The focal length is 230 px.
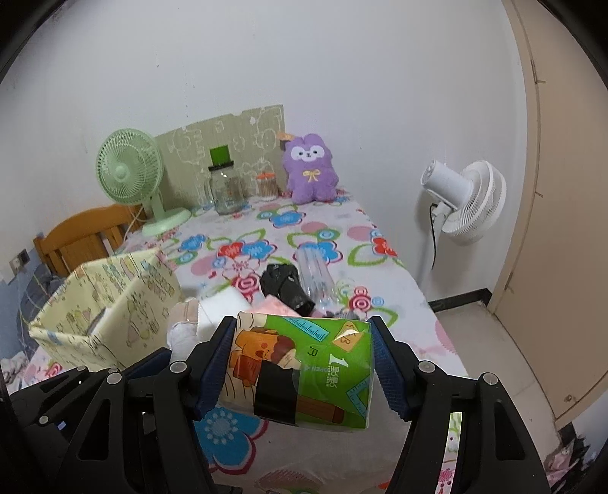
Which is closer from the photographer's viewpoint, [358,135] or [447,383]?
[447,383]

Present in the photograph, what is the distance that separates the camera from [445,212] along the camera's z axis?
61.8cm

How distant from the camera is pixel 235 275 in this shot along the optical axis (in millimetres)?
360

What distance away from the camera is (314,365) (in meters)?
0.09

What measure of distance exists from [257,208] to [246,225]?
4.43 inches

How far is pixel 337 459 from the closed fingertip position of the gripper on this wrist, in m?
0.12

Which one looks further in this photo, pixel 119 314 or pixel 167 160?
pixel 167 160

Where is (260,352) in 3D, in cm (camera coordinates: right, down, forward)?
(-1.9, 4.2, 9.9)

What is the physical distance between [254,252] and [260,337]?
1.054ft

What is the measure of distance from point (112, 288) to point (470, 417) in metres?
0.42

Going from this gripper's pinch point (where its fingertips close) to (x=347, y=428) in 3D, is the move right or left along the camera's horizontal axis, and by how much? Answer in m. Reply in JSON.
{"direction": "right", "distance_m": 0.017}

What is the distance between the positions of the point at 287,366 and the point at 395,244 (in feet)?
2.82

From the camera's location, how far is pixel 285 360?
0.10 meters

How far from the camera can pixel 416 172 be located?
0.71 meters

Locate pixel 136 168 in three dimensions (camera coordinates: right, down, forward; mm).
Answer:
(-413, -231, 445)

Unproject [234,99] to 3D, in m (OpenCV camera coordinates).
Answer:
(-0.205, -0.487, 0.567)

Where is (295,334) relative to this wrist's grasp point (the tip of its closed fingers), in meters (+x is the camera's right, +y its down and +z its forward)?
(-0.004, -0.002, -0.023)

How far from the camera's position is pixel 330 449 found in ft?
0.45

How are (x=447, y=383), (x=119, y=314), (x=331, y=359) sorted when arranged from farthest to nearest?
(x=119, y=314), (x=331, y=359), (x=447, y=383)

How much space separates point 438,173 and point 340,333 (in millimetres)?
643

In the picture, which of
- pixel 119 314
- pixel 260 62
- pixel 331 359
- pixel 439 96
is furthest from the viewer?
pixel 439 96

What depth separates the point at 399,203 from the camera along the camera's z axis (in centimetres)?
77.4

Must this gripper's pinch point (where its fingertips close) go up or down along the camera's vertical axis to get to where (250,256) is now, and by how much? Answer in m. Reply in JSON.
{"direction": "up", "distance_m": 0.043}

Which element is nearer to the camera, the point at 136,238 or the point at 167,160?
the point at 136,238

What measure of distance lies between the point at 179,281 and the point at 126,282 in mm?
104

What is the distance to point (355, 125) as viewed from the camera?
0.63 metres

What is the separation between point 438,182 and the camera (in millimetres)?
564
